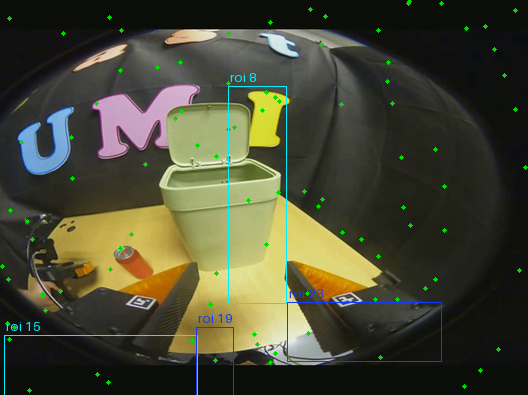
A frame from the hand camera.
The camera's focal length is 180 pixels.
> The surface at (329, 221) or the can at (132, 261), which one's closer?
can at (132, 261)
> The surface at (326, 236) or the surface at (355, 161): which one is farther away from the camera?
surface at (355, 161)
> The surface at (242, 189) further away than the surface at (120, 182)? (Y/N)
N
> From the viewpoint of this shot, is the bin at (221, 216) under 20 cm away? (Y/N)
N
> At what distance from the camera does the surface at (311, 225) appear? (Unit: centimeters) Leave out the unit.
63.1
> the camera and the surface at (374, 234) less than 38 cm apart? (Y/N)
N
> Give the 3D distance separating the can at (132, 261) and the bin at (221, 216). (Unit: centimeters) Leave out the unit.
24.7
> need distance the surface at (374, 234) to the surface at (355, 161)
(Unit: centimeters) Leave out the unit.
45.0
